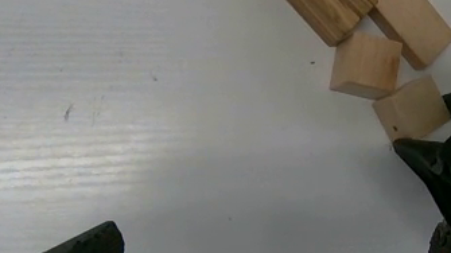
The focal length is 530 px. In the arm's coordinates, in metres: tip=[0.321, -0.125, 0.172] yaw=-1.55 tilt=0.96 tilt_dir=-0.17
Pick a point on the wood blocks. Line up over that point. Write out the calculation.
Wood blocks: at (364, 6)
Spot straight below the gripper: (210, 215)
Offset right in the picture ≈ 0.080 m
Offset up in the picture ≈ 0.118 m
Picture right, in the arm's axes = (cos(yaw), sin(yaw)) = (cos(-1.55), sin(-1.55)) = (0.021, -1.000)
Picture up, in the arm's axes = (-sin(yaw), cos(yaw)) = (1.000, 0.021)
Move = offset right × picture right + offset up × picture up = 0.080 × (0.021, -1.000) + 0.118 × (1.000, 0.021) = (0.120, -0.078) m
Goal = tip + move = (0.321, -0.125) + (0.120, -0.078) = (0.441, -0.203) m
Length of the move = √(0.120² + (-0.078)²) = 0.143 m
Lined up already (within 0.02 m)? 0.143 ≥ 0.02, so no
